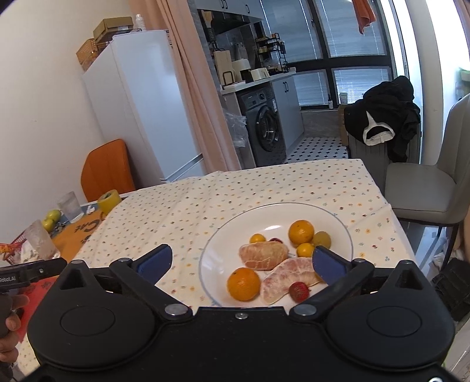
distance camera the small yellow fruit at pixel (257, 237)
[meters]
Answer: 0.325
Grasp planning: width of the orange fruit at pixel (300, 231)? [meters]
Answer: 0.038
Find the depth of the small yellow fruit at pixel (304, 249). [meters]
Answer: 0.282
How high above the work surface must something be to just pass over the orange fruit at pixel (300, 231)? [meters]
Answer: 0.035
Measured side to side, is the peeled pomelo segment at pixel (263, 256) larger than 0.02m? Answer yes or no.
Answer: Yes.
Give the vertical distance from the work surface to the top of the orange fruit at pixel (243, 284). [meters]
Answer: 0.033
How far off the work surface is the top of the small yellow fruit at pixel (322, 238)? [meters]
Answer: 0.029
